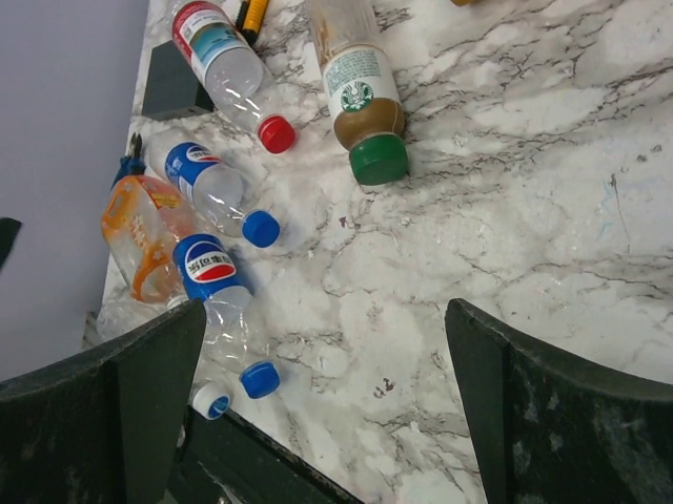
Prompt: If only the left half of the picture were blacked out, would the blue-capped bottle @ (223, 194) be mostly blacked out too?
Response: Yes.

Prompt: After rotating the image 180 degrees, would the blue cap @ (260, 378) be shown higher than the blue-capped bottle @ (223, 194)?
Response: Yes.

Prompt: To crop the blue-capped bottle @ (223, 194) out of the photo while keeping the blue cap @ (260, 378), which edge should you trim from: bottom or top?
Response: Top.

